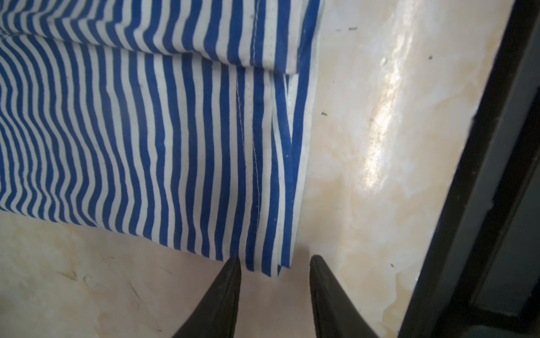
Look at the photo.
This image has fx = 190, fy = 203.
Measure the gap from the fingertips to the cloth at <156, 99>.
About 104 mm

